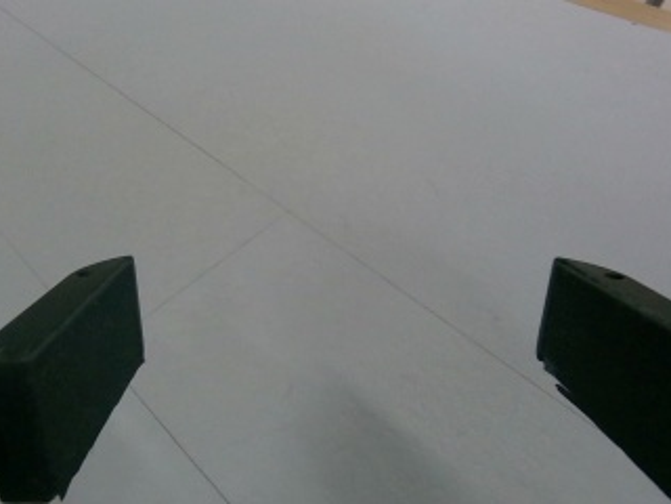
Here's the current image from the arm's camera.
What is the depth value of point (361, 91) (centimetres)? The camera sees point (361, 91) at a depth of 26.0 centimetres.
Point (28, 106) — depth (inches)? From the lens, point (28, 106) is about 9.1 inches away.
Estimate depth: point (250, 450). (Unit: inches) From the viewpoint of this photo, point (250, 450) is 5.4 inches away.
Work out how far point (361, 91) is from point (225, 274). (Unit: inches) Point (225, 274) lies at a distance from point (361, 91) of about 5.6 inches.
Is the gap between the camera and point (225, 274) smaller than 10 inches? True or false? true
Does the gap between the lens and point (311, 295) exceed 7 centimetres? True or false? true
